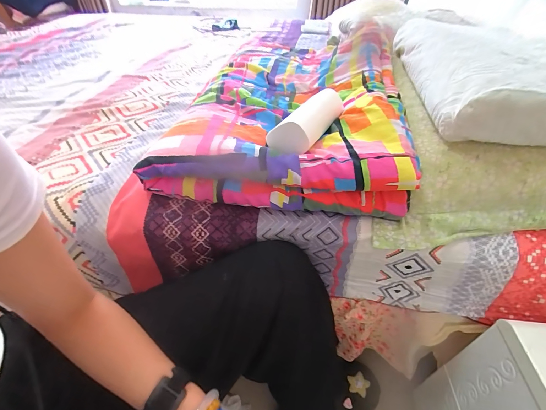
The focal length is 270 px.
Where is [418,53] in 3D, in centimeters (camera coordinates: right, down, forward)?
(31.3, -32.6, 58.3)

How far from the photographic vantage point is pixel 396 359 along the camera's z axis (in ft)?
2.027

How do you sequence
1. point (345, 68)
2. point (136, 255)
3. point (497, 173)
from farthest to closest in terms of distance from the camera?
point (345, 68)
point (136, 255)
point (497, 173)

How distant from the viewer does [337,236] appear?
42.2cm

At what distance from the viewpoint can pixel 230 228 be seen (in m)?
0.444

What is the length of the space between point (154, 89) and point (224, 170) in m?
0.597

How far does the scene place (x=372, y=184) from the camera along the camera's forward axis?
38.2cm

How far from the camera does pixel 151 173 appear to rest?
434 millimetres

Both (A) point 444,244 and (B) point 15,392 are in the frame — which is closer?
(B) point 15,392

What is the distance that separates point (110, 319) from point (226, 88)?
477 millimetres

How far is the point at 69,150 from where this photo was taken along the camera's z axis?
58.9 cm

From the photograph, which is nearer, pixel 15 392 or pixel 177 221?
pixel 15 392

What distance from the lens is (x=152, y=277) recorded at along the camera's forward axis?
51.5cm

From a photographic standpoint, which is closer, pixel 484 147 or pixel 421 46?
pixel 484 147

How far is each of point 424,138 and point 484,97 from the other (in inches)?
3.88

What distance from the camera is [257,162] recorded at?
0.407m

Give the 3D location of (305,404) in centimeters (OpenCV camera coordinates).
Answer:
(6.9, 42.2, 57.3)

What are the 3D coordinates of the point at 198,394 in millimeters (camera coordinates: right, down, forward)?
(-90, 229, 327)

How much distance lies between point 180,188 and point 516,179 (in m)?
0.506

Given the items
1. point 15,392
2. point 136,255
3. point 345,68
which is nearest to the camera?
point 15,392

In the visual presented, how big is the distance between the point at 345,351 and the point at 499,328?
0.325 metres

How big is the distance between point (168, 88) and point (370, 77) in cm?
61.6

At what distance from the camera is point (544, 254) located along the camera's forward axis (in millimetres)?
394
